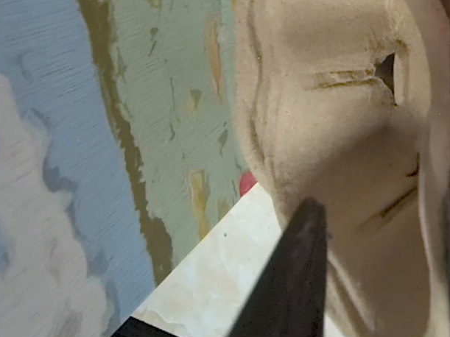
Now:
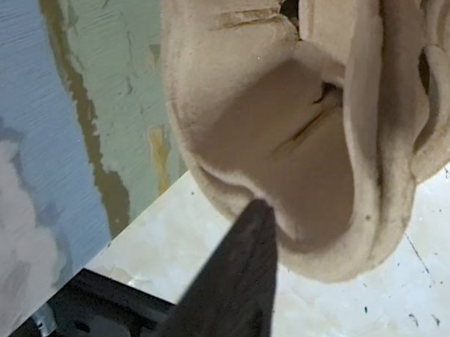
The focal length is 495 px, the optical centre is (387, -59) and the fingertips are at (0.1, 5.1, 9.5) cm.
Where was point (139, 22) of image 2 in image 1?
[181, 68]
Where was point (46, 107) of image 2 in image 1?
[97, 156]
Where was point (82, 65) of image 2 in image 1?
[129, 112]
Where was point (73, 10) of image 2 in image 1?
[122, 59]
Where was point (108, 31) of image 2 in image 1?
[153, 78]
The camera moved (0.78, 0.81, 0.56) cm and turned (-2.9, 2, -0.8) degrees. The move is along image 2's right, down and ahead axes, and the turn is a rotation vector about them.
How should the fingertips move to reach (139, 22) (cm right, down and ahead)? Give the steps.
Match in image 1: (181, 68)
Lens distortion: small
Without the rotation = (181, 68) rotated by (2.9, -2, 0.8) degrees = (161, 40)
Shift in x = 161 − 139 = 22 px
Pixels from centre = 161 − 387 = -226 px
Depth = (focal length × move right − pixels from centre × move ahead) ÷ shift = (495 × 0.78 − (-226) × 0.56) ÷ 22 = (386.1 − (-126.56)) ÷ 22 = 512.66 ÷ 22 = 23.3 cm
Right of the camera ≈ -11.7 cm
Down from the camera ≈ 3.6 cm
From the fingertips = (right, down, depth) − fingertips = (-11.7, 3.6, 23.3) − (0.1, 5.1, 9.5) = (-11.8, -1.5, 13.8) cm
If I closed now, would that point be between the fingertips? no
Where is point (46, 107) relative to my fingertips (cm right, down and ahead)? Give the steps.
Match in image 1: (97, 156)
Lens distortion: small
Without the rotation = (97, 156) rotated by (2.9, -2, 0.8) degrees = (77, 127)
Shift in x = 77 − 46 = 31 px
Pixels from centre = 77 − 387 = -310 px
Depth = (focal length × move right − pixels from centre × move ahead) ÷ shift = (495 × 0.78 − (-310) × 0.56) ÷ 31 = (386.1 − (-173.6)) ÷ 31 = 559.7 ÷ 31 = 18.1 cm
Right of the camera ≈ -12.5 cm
Down from the camera ≈ 5.7 cm
From the fingertips = (right, down, depth) − fingertips = (-12.5, 5.7, 18.1) − (0.1, 5.1, 9.5) = (-12.6, 0.6, 8.6) cm
If I closed now, would that point be between the fingertips? no
